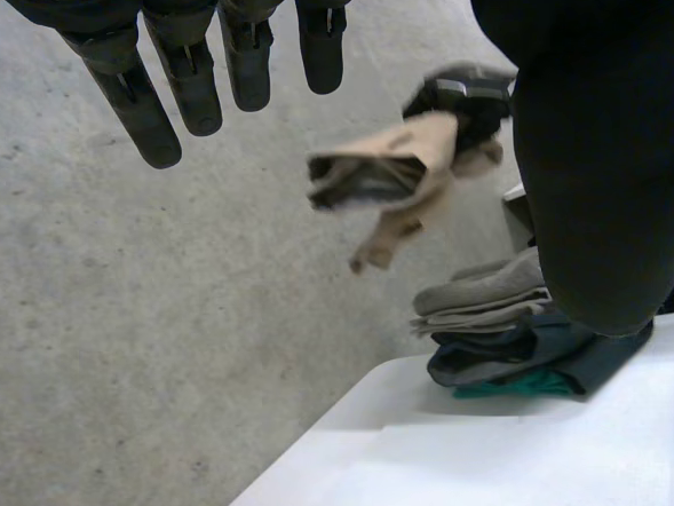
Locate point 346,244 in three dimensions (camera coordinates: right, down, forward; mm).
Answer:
(20, -19, 996)

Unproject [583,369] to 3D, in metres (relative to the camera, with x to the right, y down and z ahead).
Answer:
(0.282, 0.133, 0.508)

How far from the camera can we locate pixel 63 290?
0.58 m

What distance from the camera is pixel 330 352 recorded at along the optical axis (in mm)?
877

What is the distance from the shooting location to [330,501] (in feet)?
1.76

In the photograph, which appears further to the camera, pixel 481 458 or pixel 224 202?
pixel 224 202

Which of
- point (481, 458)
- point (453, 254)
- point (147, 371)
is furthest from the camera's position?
point (453, 254)

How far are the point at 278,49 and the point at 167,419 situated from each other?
803 millimetres

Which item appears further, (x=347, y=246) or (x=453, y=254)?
(x=453, y=254)

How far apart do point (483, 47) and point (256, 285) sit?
5.653ft

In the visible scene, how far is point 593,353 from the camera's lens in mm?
527

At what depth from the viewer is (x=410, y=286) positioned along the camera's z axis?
1120mm

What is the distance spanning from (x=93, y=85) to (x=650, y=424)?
2.752 feet

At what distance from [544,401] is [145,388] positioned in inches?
20.63

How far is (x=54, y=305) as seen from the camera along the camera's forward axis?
0.57m

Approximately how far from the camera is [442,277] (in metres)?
1.24

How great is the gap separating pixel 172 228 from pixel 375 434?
44.6 cm

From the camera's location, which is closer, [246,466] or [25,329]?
[25,329]

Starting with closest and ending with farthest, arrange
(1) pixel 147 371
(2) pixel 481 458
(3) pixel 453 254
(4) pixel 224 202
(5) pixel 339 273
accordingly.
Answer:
(2) pixel 481 458
(1) pixel 147 371
(4) pixel 224 202
(5) pixel 339 273
(3) pixel 453 254

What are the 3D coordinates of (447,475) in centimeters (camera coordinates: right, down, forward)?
(12.2, 24.5, 48.7)

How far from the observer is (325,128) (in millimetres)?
1056

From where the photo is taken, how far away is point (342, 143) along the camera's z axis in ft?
3.56

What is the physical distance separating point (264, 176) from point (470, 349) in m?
0.51
